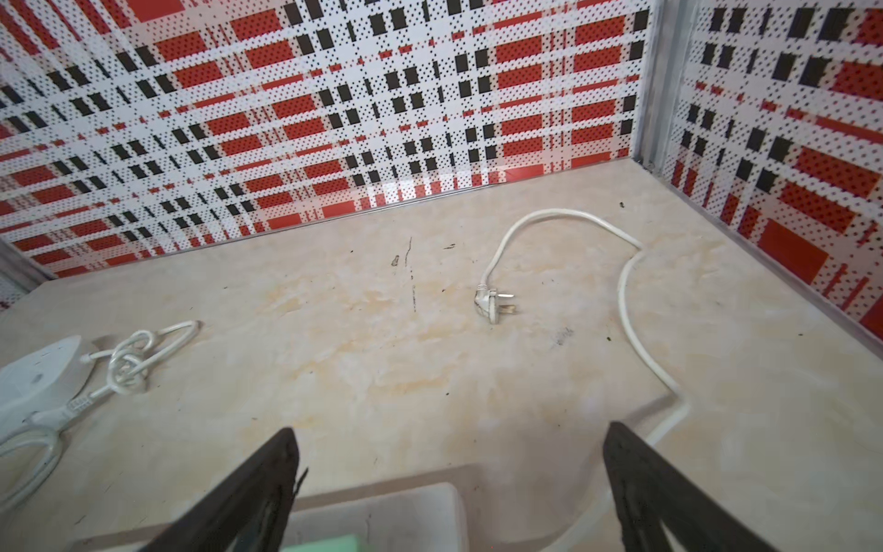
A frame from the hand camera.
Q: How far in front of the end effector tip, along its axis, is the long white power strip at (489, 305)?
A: The forward distance from the fingertips along the gripper's axis to the long white power strip at (489, 305) is 184 mm.
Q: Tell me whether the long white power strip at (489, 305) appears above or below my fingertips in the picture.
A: In the picture, the long white power strip at (489, 305) is above the fingertips.
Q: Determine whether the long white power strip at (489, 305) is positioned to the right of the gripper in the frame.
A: Yes.
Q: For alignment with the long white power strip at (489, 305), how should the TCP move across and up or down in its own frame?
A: Aligning the claw with the long white power strip at (489, 305) in the gripper frame takes 40 mm right and 68 mm down.
